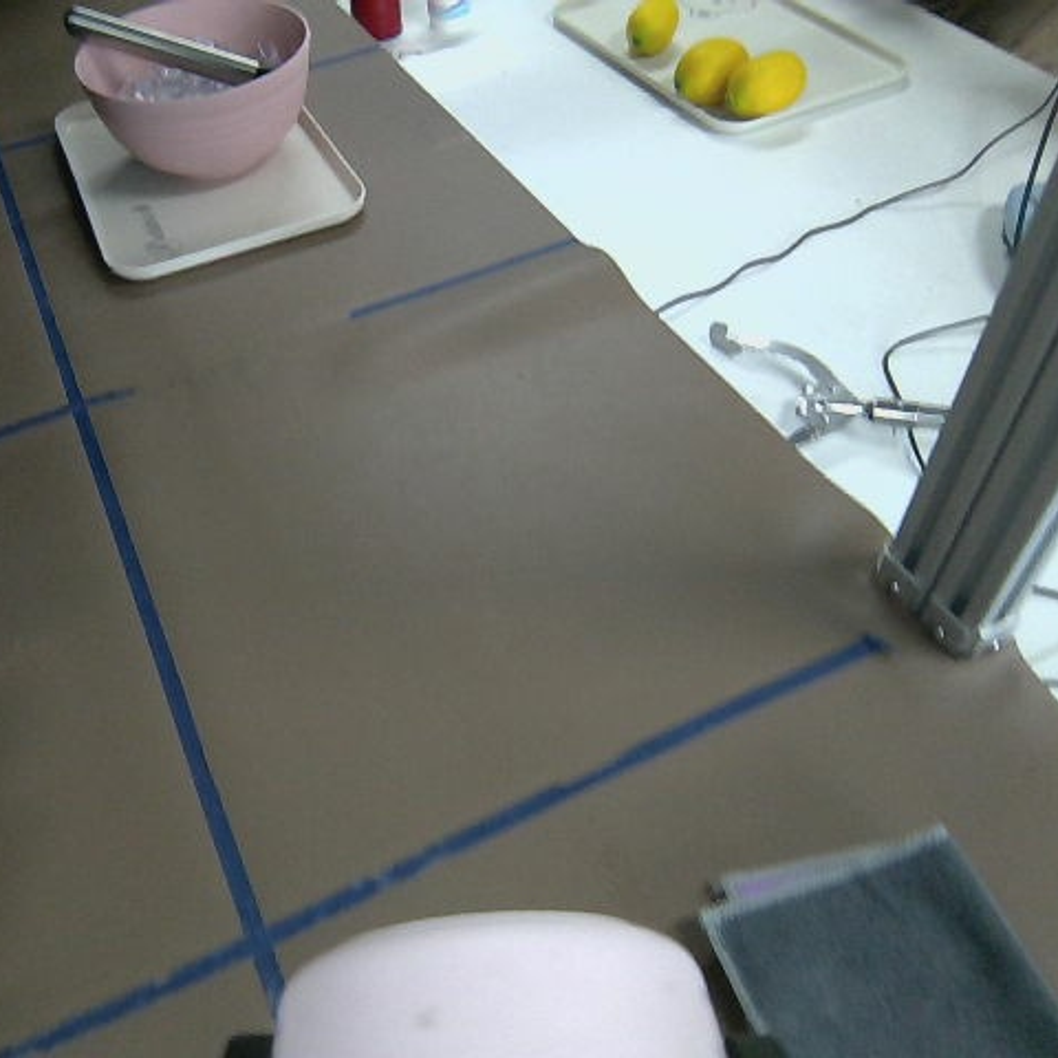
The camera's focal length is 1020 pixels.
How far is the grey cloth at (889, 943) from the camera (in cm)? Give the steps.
Physical size ≈ 12.4 cm
Opposite edges: (713, 943), (1019, 943)
Apparent size = 1019 - 713 = 306 px
Depth = focal length * physical size / apparent size = 1020 * 12.4 / 306 = 41.3 cm
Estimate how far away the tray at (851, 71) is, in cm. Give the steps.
Physical size ≈ 31.9 cm
Opposite edges: (616, 67), (904, 67)
Apparent size = 904 - 616 = 288 px
Depth = focal length * physical size / apparent size = 1020 * 31.9 / 288 = 113.0 cm
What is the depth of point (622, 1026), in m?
0.12
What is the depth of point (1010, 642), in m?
0.53
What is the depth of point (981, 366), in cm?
44.8
